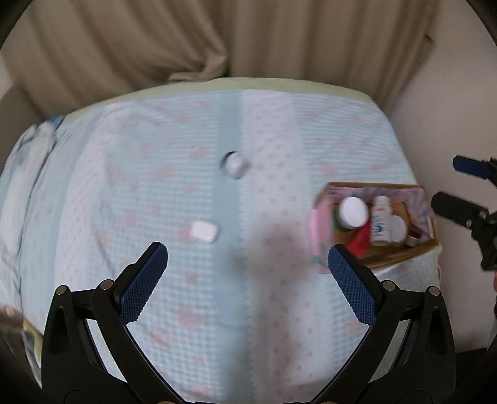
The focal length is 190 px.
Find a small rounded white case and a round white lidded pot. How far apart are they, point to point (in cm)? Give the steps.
Small rounded white case: at (203, 231), depth ≈ 43.2 cm
Round white lidded pot: at (234, 165), depth ≈ 46.7 cm
Difference in the image plane ≈ 17.4 cm
Depth difference = 46.7 - 43.2 = 3.5 cm
Straight-line distance = √(difference in the image plane² + depth difference²) = √(17.4² + 3.5²) = 17.7 cm
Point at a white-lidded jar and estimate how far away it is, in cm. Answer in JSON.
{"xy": [353, 212], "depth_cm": 37.7}
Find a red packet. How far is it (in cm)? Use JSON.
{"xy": [360, 241], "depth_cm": 36.4}
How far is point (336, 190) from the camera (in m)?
0.375
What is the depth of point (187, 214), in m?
0.456
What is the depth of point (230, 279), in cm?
39.1
